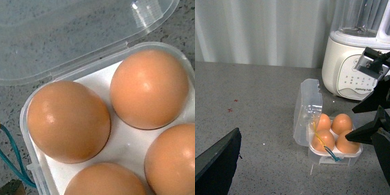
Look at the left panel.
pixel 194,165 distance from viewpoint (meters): 0.114
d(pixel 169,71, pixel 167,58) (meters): 0.007
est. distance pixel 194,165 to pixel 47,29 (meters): 0.160
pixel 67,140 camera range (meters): 0.128
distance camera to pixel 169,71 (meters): 0.130
